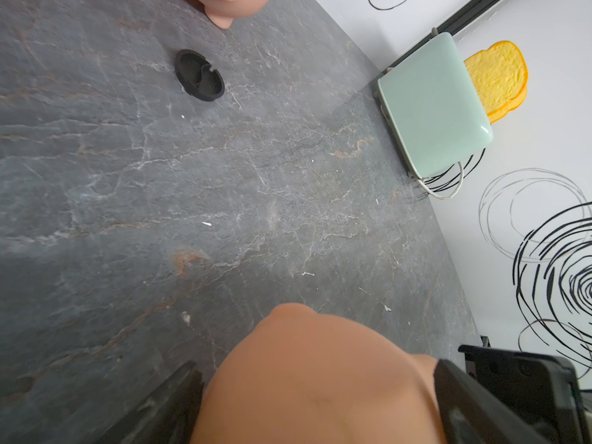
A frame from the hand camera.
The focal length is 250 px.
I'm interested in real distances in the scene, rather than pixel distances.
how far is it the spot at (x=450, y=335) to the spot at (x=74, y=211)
About 20.1in apart.
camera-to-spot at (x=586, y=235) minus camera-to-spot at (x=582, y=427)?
About 13.7in further away.
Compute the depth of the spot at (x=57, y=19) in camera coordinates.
About 5.5in.
